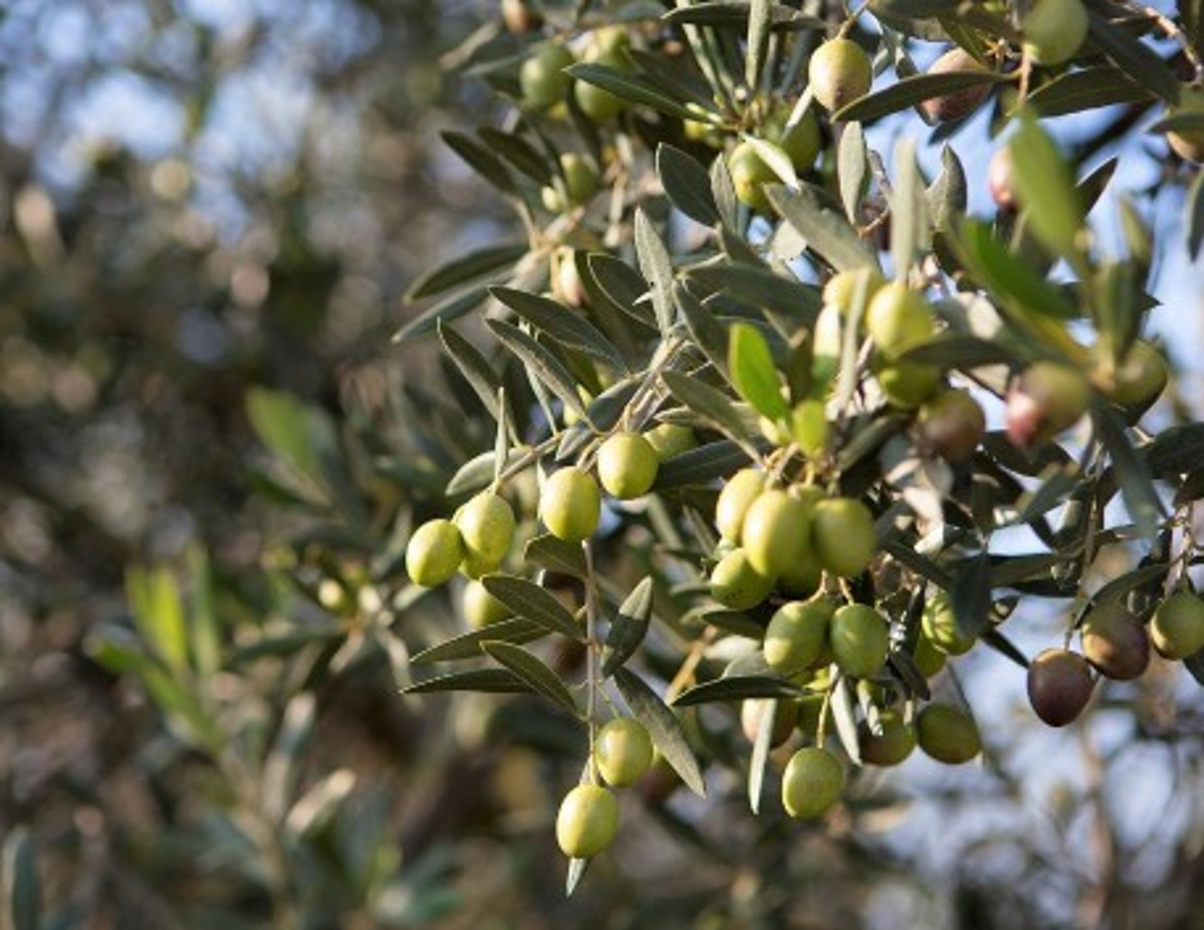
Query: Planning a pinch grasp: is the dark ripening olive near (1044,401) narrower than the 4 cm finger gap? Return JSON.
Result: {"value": true}
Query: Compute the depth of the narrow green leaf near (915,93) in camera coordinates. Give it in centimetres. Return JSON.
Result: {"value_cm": 67.9}
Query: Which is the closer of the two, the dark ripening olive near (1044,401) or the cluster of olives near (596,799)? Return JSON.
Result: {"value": "dark ripening olive"}
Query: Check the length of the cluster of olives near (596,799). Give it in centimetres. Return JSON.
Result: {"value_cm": 4.0}
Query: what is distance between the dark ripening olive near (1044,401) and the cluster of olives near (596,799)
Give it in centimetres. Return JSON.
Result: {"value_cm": 17.0}
